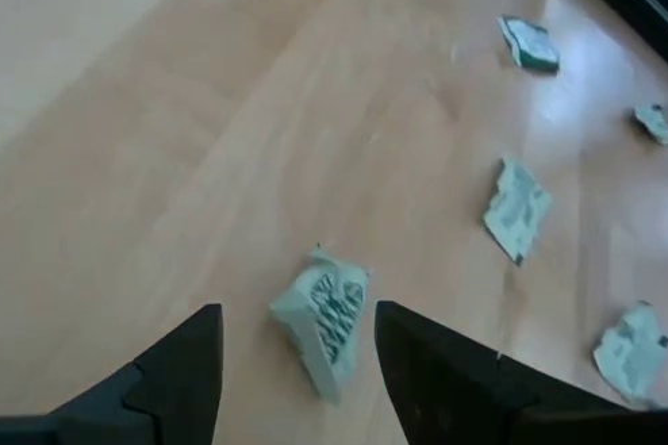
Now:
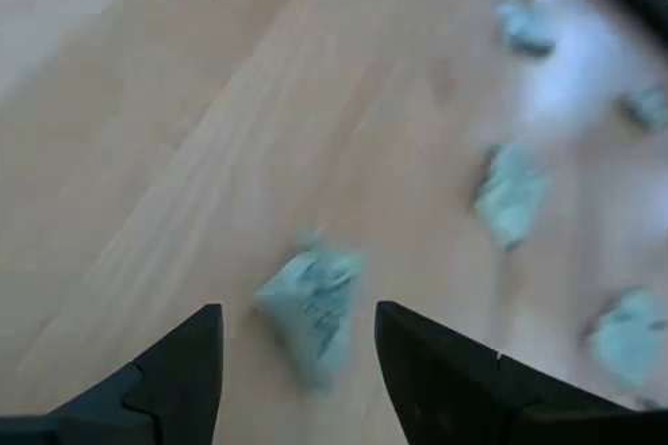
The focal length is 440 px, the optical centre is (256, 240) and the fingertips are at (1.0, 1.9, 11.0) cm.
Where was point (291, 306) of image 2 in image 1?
[304, 317]
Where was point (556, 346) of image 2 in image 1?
[560, 361]
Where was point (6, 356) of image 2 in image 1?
[30, 360]
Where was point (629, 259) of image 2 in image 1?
[635, 275]
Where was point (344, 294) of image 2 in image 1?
[354, 305]
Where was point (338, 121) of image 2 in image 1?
[350, 138]
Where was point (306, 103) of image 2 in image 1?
[319, 121]
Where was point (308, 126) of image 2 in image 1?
[321, 143]
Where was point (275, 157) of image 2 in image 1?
[289, 173]
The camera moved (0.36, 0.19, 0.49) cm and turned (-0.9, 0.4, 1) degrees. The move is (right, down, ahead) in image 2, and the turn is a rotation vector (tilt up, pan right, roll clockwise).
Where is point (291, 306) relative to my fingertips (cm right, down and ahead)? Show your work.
Same point in image 1: (304, 317)
Lens distortion: small
Without the rotation = (304, 317) rotated by (0.9, -0.4, -1) degrees = (302, 309)
Parallax in x = 302 - 291 = 11 px
Pixels from centre = 302 - 256 = 46 px
Depth = (focal length * move right - pixels from centre * move ahead) / parallax = (440 * 0.36 - 46 * 0.49) / 11 = (158.4 - 22.54) / 11 = 135.86 / 11 = 12.4 cm
Right of the camera = (x - centre x) * depth / focal length = (291 - 256) * 12.4 / 440 = 1.0 cm
Down from the camera = (y - centre y) * depth / focal length = (306 - 240) * 12.4 / 440 = 1.9 cm
Offset = (right, down, depth) - fingertips = (1.0, 1.9, 12.4) - (1.0, 1.9, 11.0) = (0.0, 0.0, 1.4) cm
Between the fingers? maybe
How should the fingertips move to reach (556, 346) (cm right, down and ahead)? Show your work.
Same point in image 1: (560, 361)
Lens distortion: small
Without the rotation = (560, 361) rotated by (0.9, -0.4, -1) degrees = (556, 348)
Parallax in y = 348 - 346 = 2 px, too small to triangulate
Depth ~ 17.9 cm
Right of the camera ~ 12.4 cm
Down from the camera ~ 4.4 cm
Offset = (right, down, depth) - fingertips = (12.4, 4.4, 17.9) - (1.0, 1.9, 11.0) = (11.4, 2.5, 6.9) cm
Between the fingers? no
